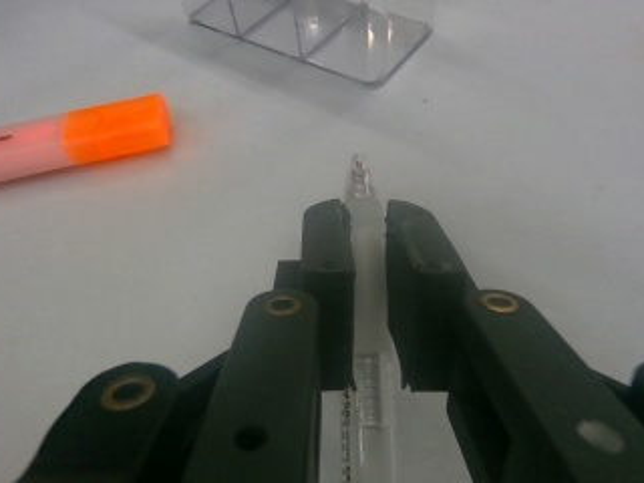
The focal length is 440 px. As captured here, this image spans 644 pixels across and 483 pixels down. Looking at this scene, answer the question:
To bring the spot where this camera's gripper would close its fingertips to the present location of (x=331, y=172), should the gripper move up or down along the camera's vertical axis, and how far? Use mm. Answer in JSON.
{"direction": "up", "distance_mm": 34}

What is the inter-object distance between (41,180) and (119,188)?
0.04 metres

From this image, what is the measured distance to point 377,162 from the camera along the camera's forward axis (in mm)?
176

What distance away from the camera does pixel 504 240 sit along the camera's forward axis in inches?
5.92

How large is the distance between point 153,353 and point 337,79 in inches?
5.68

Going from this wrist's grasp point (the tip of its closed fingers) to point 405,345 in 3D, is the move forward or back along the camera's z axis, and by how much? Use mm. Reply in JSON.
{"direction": "back", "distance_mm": 30}

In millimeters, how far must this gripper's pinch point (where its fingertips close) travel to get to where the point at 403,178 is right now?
69

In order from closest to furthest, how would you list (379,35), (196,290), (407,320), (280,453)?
(280,453) < (407,320) < (196,290) < (379,35)

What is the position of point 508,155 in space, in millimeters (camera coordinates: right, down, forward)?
(74, -34, 172)

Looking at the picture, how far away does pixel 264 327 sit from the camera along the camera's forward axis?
2.70 inches

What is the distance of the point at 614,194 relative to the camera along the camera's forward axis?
157 mm

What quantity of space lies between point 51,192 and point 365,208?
0.14 metres

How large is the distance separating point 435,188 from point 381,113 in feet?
0.16

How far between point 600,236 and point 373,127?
96mm

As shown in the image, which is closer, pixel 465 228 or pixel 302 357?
pixel 302 357

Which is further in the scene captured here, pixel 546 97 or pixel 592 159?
pixel 546 97

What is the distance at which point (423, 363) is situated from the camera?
0.261ft

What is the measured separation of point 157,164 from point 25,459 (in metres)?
0.11

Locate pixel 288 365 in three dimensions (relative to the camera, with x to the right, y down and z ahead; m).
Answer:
(-0.005, 0.017, 0.061)

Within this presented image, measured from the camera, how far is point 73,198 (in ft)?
0.58

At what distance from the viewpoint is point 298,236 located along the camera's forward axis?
0.520ft

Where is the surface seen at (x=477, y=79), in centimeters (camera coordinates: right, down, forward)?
(7.2, -7.5, 19.9)

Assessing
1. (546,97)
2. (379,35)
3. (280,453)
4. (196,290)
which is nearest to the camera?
(280,453)

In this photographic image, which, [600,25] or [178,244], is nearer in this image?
[178,244]

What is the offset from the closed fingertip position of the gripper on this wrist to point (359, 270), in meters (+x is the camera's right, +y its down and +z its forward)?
(-0.004, 0.000, -0.017)

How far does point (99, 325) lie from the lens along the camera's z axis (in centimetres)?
14.5

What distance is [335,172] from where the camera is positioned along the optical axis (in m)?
0.17
